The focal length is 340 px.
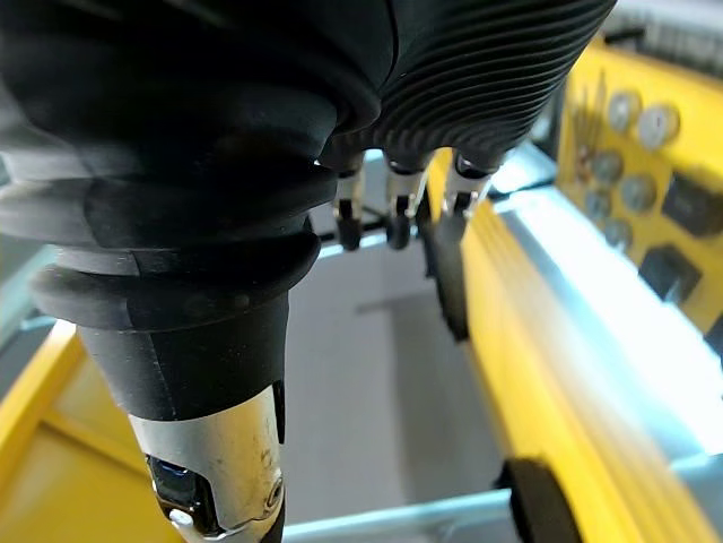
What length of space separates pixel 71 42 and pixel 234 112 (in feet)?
0.062

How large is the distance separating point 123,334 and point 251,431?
37mm

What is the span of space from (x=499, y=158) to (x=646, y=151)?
912mm

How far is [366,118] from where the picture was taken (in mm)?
67

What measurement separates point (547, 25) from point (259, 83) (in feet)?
0.171

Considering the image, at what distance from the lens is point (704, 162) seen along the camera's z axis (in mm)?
623

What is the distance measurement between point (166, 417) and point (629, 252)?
1.116m

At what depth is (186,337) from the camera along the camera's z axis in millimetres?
62

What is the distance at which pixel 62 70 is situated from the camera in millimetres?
39

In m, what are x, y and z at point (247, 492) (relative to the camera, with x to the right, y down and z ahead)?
(-0.028, 0.053, 0.089)

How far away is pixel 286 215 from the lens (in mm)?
60

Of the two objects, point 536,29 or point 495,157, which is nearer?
point 536,29

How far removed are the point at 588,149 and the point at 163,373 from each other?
118.9cm

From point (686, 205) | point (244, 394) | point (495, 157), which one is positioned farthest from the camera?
point (686, 205)

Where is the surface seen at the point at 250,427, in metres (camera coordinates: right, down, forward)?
(-0.025, 0.033, 0.080)

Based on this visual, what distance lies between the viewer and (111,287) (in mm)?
55

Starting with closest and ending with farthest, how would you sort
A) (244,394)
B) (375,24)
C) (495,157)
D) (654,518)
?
(375,24) < (244,394) < (495,157) < (654,518)

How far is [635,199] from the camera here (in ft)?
2.698

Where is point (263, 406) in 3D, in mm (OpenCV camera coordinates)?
(-22, 28, 81)

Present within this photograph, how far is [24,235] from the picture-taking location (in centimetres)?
5.2

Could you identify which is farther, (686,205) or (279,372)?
(686,205)

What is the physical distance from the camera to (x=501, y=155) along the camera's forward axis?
0.109 metres
